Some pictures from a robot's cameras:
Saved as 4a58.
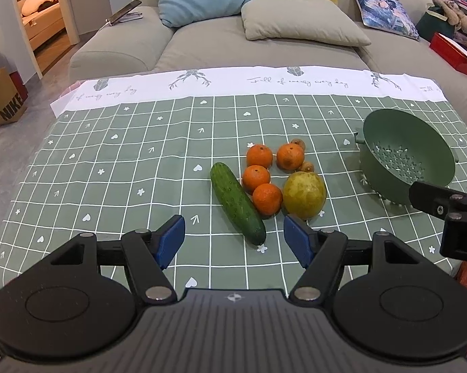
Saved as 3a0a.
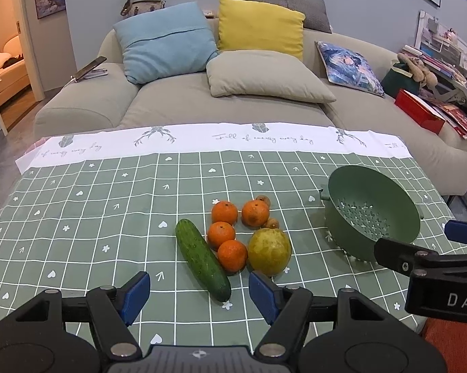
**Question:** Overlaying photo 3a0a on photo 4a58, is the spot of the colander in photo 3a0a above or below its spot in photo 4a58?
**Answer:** Below.

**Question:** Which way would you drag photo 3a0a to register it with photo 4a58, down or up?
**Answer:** Up.

